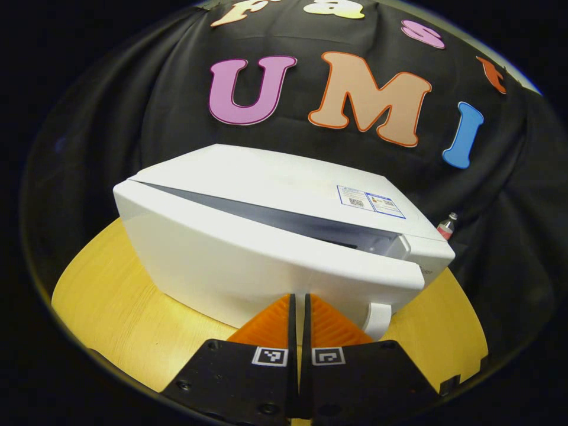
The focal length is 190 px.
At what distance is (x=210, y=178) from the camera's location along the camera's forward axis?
0.669 feet

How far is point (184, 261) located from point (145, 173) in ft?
0.483

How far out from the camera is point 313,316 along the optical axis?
10.1 centimetres

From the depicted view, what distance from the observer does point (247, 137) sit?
0.568m

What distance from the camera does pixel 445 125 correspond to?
1.264ft

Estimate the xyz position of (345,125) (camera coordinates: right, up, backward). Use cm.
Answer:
(17.7, 29.8, -49.0)

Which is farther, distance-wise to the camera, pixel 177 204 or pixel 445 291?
pixel 445 291

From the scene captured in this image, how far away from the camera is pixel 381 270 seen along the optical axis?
4.23 inches

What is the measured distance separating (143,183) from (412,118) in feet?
2.209

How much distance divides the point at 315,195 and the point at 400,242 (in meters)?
0.107

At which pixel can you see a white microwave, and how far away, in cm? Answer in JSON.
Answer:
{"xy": [255, 254], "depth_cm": 11.8}

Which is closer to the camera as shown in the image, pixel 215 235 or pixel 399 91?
pixel 215 235

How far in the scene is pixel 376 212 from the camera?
19.1cm

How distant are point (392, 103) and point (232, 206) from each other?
0.570m

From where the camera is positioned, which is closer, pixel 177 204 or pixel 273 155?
pixel 177 204

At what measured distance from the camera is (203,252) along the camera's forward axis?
0.444ft

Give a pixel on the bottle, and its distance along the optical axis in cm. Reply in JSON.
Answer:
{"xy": [447, 225], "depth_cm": 42.0}

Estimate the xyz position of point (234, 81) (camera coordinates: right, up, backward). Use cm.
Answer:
(-17.6, 49.1, -46.6)

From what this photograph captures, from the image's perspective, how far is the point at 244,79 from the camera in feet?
1.508
